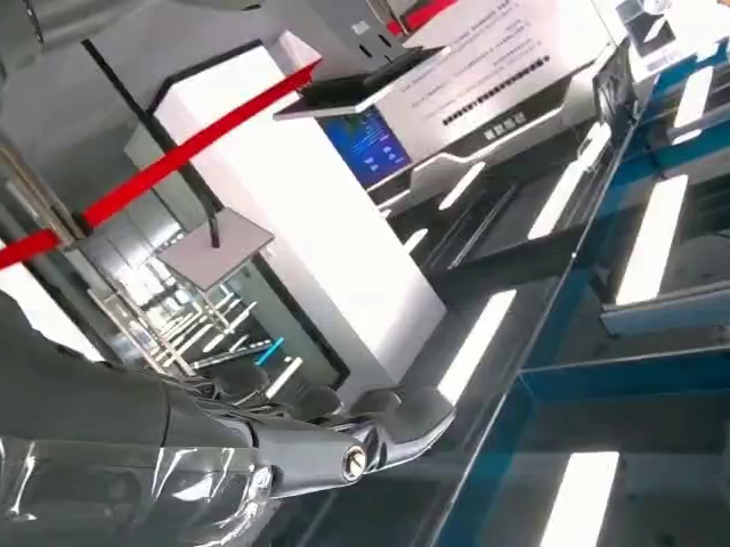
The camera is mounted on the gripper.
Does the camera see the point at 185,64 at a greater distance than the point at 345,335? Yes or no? no
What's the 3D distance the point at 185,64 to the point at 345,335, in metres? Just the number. 2.1
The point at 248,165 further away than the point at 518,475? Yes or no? yes
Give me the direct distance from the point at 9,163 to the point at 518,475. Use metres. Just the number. 2.2
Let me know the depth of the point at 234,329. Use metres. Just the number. 4.1
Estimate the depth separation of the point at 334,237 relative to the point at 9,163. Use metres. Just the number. 2.6
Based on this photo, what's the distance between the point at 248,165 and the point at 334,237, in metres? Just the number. 0.8
